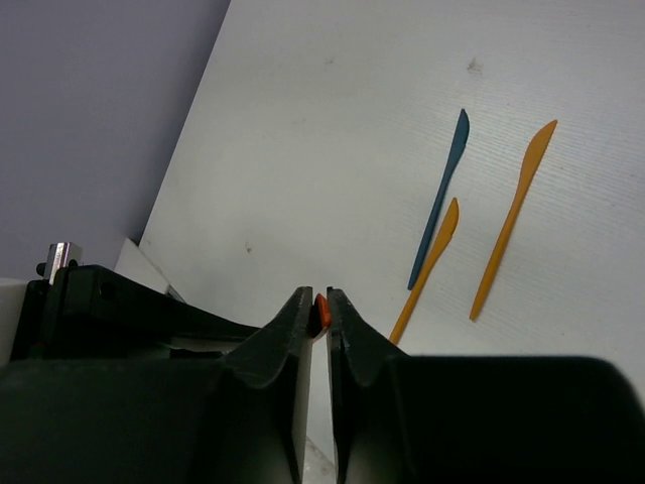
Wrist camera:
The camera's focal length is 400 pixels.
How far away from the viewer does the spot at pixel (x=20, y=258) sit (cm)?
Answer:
67.4 cm
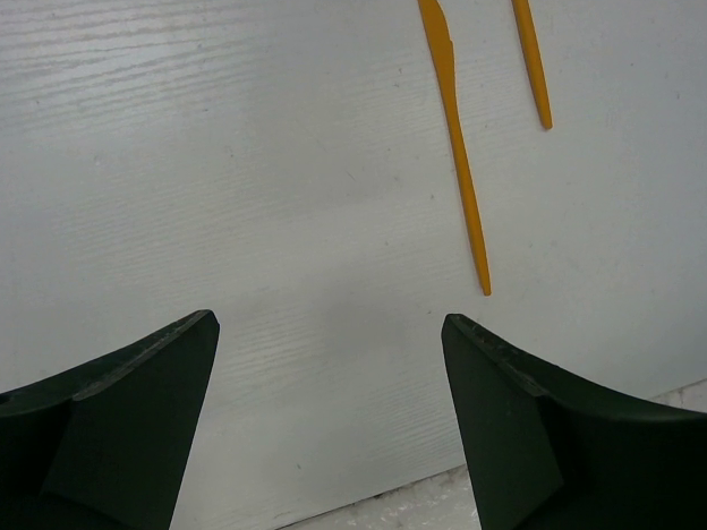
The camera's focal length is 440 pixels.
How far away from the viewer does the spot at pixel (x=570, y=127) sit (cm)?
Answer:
28.0 cm
